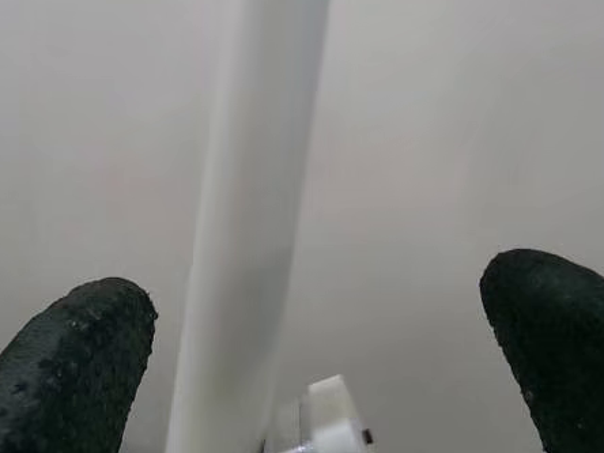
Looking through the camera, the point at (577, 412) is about 0.077 m away.
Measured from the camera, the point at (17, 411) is 0.060 m away.
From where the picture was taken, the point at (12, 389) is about 0.062 m away.
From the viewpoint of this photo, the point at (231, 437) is 0.137 m away.
